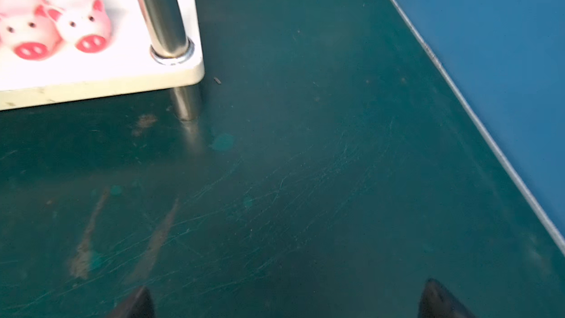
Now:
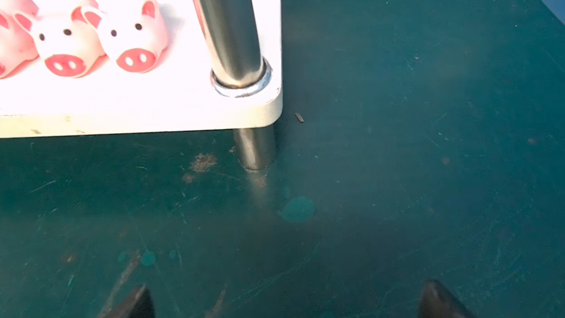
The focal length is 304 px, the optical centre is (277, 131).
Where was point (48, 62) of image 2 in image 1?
[16, 49]
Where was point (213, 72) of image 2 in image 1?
[152, 48]
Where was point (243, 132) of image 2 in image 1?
[177, 91]
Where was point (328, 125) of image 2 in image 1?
[238, 84]
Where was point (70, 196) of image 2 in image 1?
[35, 159]
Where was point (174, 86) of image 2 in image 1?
[123, 60]
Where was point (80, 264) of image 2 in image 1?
[60, 203]
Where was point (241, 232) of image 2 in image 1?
[184, 162]
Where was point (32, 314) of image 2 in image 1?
[29, 241]
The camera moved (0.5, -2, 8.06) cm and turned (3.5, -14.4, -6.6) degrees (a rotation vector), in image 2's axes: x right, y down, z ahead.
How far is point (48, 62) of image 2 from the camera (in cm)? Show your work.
Match in image 1: (16, 49)
Lens distortion: small
Corrected for the turn = (16, 49) rotated by (-3.5, 14.4, 6.6) degrees = (137, 59)
Disparity in x = 137 − 48 = 89 px
Pixels from centre = 137 − 277 = -140 px
Depth = (focal length × move right − pixels from centre × move ahead) / disparity = (304 × 0.5 − (-140) × 8.06) / 89 = (152 − (-1128.4)) / 89 = 1280.4 / 89 = 14.4 cm
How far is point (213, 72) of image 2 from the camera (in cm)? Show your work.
Match in image 1: (152, 48)
Lens distortion: small, but non-square pixels can throw off triangulation
Depth by eye ≈ 14.7 cm
